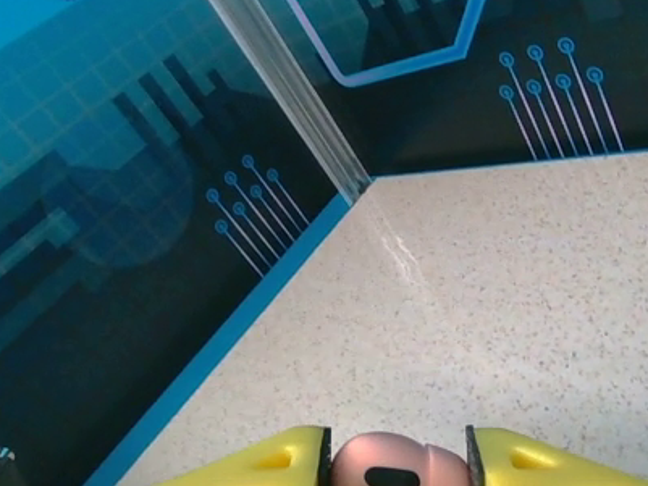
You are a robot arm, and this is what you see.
Of the spot at pixel 443,381 and the spot at pixel 160,21, the lower depth value goes to the spot at pixel 443,381.
Relative to the camera, the spot at pixel 28,57 sits at a depth of 72.5 cm.
The distance from the spot at pixel 338,204 to the spot at pixel 419,99 is 23.4 cm.
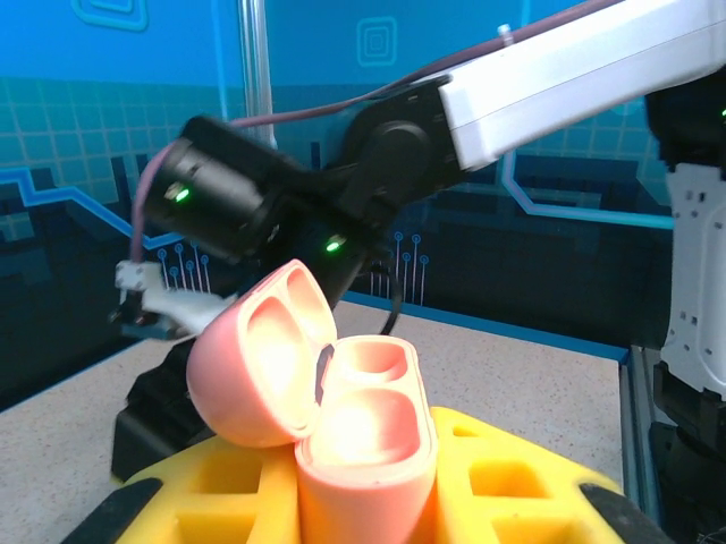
Of the spot at pixel 456,75 and the spot at pixel 355,428, the lower depth value goes to the spot at pixel 355,428.
Relative to the camera, the spot at pixel 283,353 sits at a depth of 7.6 cm.
The distance from the spot at pixel 456,75 to the spot at pixel 283,353 is 20.5 cm.
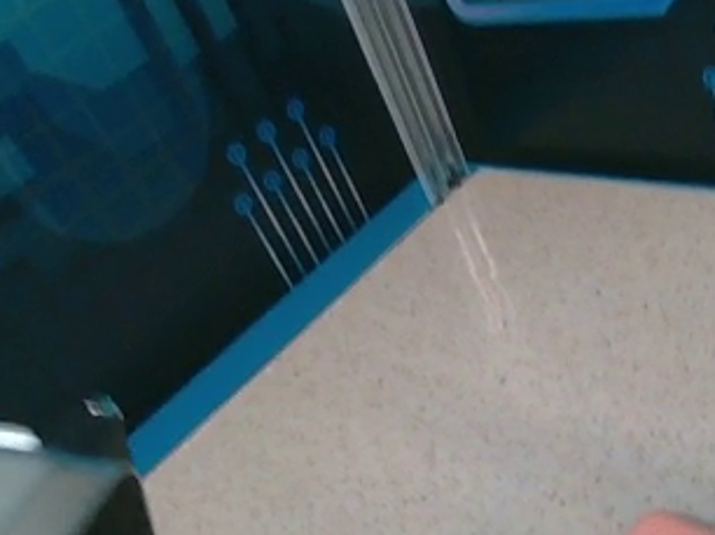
Of the spot at pixel 505,96 and the spot at pixel 648,75, the lower depth value goes to the spot at pixel 648,75.
Relative to the camera, the spot at pixel 50,332 sits at a depth of 74.7 cm.
The distance from the spot at pixel 293,496 to the spot at pixel 613,225 is 33.9 cm.
